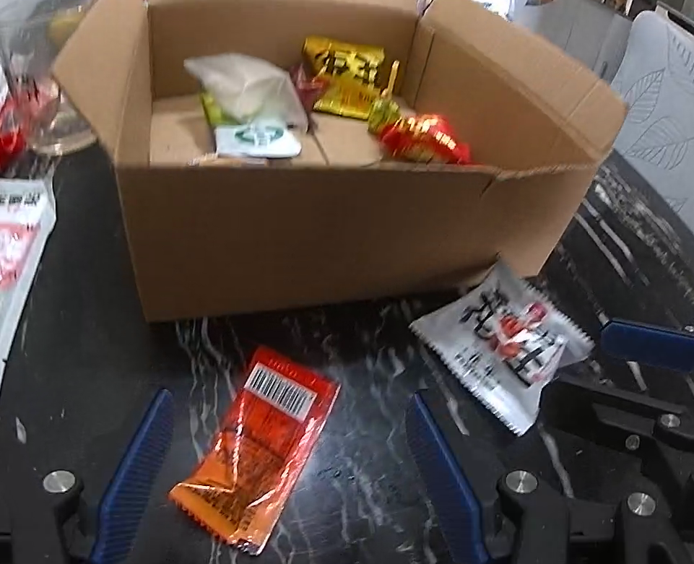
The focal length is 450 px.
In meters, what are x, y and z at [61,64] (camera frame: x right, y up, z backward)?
(-0.090, 0.072, -0.110)

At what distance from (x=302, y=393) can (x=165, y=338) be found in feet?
0.221

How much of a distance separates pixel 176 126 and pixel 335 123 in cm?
12.3

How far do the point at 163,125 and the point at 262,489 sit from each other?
0.268m

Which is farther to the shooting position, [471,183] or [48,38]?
[48,38]

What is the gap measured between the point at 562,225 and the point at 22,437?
0.290m

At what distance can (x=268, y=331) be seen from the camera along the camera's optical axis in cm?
20.2

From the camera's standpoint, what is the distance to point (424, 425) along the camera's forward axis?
0.105 m

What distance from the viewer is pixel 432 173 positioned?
0.161 m

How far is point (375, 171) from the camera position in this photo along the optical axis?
15.3 cm

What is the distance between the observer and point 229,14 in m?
0.294

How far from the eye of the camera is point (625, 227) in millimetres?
344

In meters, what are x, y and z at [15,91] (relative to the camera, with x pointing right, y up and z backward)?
(-0.214, 0.129, -0.213)

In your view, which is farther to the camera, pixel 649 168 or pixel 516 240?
pixel 649 168

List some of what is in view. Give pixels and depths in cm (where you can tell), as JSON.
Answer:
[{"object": "orange packet", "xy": [259, 462], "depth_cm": 15.4}, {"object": "white packet", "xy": [505, 346], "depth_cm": 19.9}, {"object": "open cardboard box", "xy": [346, 231], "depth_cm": 17.6}, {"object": "glass bowl", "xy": [35, 79]}]

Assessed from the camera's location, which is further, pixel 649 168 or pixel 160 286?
pixel 649 168

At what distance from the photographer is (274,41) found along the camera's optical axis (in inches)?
12.74

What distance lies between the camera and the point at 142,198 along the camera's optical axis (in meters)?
0.137
